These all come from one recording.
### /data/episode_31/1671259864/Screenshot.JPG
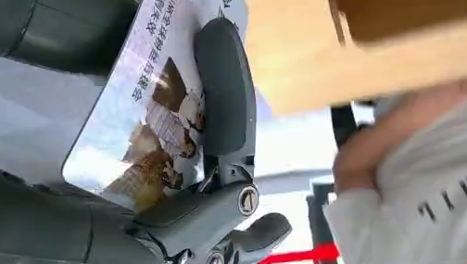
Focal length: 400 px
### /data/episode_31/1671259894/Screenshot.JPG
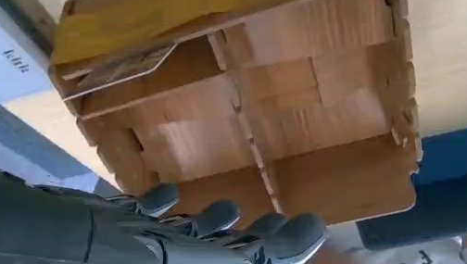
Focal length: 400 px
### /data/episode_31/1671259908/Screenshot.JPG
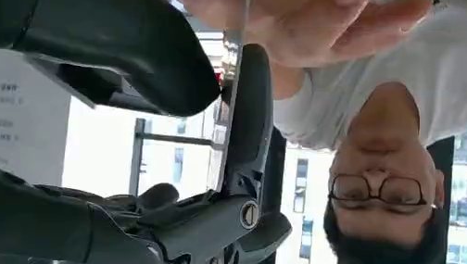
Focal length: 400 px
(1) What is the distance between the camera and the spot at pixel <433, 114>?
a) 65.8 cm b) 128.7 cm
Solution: a
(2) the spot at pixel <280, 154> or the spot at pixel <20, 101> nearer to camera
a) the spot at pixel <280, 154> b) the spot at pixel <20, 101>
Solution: b
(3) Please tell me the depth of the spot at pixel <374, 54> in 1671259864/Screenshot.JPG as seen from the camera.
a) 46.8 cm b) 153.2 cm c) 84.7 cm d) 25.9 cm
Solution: a
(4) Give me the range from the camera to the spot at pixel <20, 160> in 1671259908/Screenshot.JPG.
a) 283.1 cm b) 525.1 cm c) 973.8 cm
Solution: a
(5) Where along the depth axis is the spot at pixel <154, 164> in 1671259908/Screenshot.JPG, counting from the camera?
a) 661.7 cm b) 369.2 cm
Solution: b
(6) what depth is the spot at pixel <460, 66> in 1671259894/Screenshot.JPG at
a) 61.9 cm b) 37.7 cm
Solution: b
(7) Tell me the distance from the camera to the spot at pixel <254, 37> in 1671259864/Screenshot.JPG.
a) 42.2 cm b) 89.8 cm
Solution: a
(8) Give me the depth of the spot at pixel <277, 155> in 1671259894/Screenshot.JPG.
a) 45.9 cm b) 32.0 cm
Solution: b
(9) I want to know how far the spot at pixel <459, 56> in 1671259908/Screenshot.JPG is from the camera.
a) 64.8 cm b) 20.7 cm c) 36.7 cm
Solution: a
